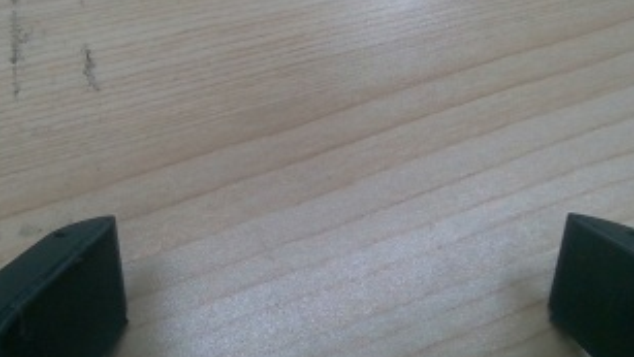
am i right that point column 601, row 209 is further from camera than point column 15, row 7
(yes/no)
no
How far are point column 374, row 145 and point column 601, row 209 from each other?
Looks like 0.056m.
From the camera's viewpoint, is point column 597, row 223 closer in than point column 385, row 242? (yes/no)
yes
